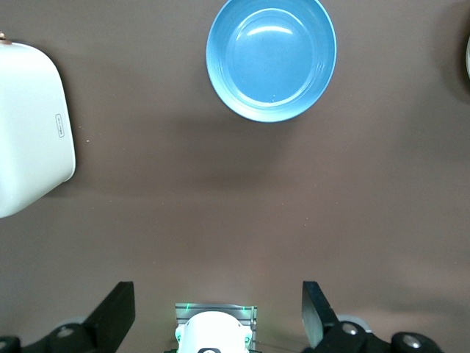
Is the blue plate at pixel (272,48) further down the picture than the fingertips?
no
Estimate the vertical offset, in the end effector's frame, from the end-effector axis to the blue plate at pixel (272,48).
24 cm up
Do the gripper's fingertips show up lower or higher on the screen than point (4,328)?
higher
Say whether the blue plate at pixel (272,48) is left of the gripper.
no
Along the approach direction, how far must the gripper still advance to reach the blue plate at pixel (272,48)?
30 cm
